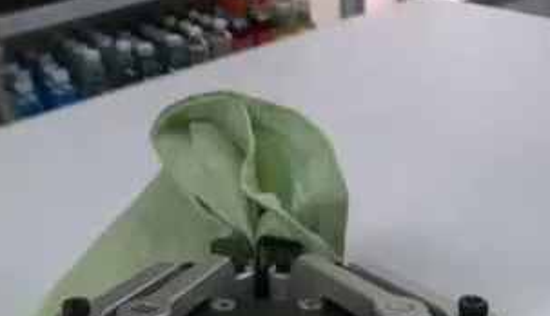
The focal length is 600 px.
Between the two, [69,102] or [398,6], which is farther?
[69,102]

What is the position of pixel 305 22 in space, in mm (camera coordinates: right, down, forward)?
(84, -376, 1653)

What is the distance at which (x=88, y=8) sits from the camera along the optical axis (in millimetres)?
1242

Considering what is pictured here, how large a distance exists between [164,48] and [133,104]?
0.886 meters

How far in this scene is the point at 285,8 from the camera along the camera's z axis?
1.598 metres

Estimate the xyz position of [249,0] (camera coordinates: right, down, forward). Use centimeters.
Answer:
(-7.0, -42.3, 158.6)

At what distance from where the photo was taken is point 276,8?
1583 mm

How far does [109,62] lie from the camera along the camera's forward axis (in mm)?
1355

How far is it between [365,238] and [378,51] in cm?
33.8

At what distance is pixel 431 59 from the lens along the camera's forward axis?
0.645m

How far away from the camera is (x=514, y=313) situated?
1.084 ft

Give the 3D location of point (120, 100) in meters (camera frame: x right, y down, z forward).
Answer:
(-0.154, -0.057, 0.581)

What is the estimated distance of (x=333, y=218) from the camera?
0.890 ft

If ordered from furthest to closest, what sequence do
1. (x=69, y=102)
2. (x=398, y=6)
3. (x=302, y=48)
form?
(x=69, y=102)
(x=398, y=6)
(x=302, y=48)

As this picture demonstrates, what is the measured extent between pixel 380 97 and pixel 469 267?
23.9cm

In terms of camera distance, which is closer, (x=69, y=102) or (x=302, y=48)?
(x=302, y=48)

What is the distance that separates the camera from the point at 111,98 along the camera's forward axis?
0.586 meters

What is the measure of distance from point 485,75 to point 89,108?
391 mm

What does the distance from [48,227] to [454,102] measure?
36.5 cm

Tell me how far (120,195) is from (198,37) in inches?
41.91

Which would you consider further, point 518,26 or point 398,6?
point 398,6

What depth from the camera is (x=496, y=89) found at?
0.576m

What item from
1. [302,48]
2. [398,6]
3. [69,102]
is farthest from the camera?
[69,102]
